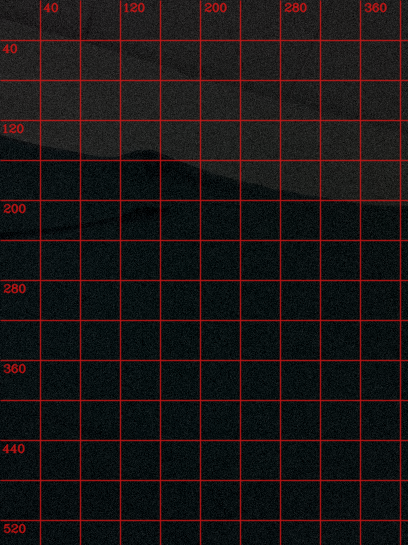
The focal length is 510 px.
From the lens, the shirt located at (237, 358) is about 15.8 in away.
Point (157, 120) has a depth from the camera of 28.0 in.
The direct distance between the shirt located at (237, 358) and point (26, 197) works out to 9.3 in.
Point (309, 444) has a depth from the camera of 14.1 in.
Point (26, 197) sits 18.2 in from the camera.
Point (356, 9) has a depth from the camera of 36.2 in.
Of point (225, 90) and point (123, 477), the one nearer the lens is point (123, 477).
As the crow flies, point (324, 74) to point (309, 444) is 32.3 in.
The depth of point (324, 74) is 38.9 in.
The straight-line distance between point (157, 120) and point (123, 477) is 21.0 in.
